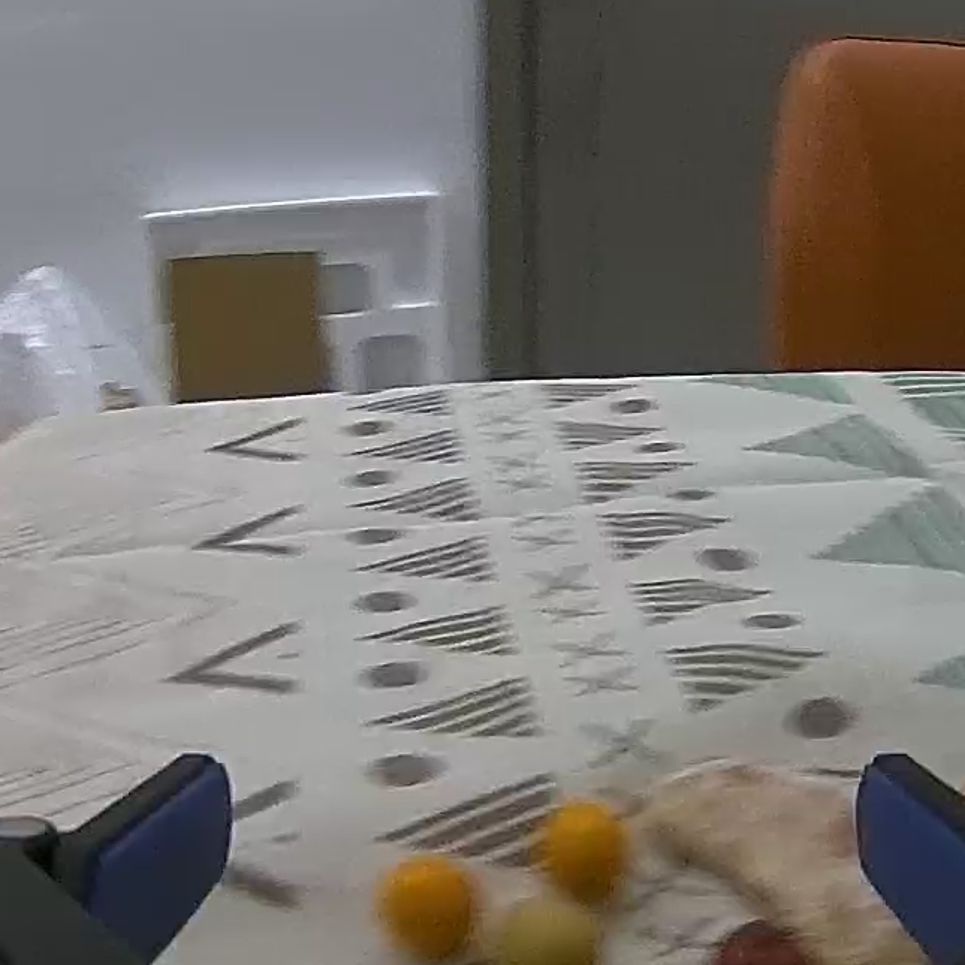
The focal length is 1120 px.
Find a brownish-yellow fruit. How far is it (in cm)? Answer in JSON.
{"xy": [546, 947], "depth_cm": 23.9}
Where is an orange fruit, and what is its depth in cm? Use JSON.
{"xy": [422, 901], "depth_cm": 25.2}
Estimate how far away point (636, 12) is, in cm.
157.1
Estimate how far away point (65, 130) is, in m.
1.55
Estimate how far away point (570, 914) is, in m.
0.24
